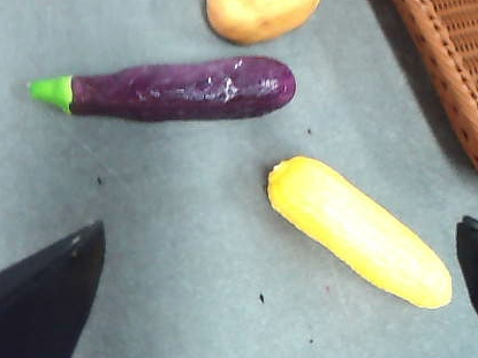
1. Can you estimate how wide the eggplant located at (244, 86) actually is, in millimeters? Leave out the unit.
36
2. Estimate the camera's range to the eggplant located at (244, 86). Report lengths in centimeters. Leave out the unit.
34.4
